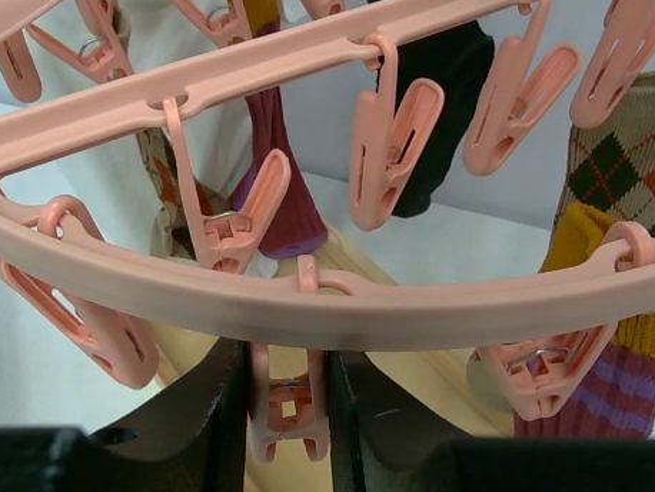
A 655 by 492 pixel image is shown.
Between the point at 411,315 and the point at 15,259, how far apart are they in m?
0.077

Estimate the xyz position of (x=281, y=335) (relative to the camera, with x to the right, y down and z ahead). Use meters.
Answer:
(-0.009, 0.016, 0.106)

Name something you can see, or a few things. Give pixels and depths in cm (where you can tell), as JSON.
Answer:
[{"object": "tan argyle sock", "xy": [648, 155], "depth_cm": 24.6}, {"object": "striped sock", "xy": [601, 375]}, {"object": "maroon sock", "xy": [295, 210]}, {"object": "black sock", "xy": [441, 76]}, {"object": "dangling pink clip", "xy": [292, 412], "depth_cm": 13.3}]

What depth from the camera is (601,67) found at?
0.219m

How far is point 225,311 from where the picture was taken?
0.335ft

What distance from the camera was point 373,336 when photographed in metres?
0.104

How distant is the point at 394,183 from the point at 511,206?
0.544m

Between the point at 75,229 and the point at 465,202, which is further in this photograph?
the point at 465,202

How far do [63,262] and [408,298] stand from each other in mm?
64

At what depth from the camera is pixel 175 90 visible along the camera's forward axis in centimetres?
13.5

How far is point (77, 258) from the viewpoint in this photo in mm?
103

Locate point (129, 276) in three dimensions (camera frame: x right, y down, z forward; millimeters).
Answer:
(-36, 5, 102)

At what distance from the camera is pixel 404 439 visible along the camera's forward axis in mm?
76

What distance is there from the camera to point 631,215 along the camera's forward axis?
257mm

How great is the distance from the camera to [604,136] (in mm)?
249

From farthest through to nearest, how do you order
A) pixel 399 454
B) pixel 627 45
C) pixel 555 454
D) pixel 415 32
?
pixel 627 45 → pixel 415 32 → pixel 399 454 → pixel 555 454

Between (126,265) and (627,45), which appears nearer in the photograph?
(126,265)

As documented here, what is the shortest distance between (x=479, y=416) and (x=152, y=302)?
0.491 meters
